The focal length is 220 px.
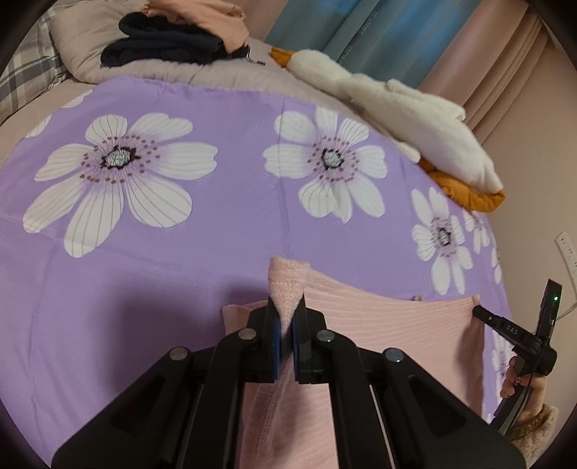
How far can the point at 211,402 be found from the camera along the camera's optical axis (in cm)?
4.3

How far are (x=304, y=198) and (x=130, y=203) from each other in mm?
213

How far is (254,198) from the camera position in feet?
0.838

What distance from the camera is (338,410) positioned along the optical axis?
4.4 centimetres

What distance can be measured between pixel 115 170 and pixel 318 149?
30.4 cm

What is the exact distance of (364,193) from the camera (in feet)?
1.138

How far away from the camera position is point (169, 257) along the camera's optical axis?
169mm

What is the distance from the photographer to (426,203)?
16.36 inches

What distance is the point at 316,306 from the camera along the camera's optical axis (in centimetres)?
13.9

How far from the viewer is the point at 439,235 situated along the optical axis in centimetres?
39.7

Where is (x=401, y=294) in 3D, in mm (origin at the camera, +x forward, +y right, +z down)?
(273, 156, 81)

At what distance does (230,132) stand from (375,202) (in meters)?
0.260

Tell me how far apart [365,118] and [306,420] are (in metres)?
0.689

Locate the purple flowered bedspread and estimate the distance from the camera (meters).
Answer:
[180,274], 0.166 meters

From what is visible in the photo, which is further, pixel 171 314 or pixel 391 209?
pixel 391 209

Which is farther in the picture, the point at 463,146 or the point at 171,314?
the point at 463,146

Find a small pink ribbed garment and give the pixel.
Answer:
(390, 324)

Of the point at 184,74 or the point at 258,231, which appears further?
the point at 184,74

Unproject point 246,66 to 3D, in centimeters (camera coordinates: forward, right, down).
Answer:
(34.8, -8.8, -34.4)
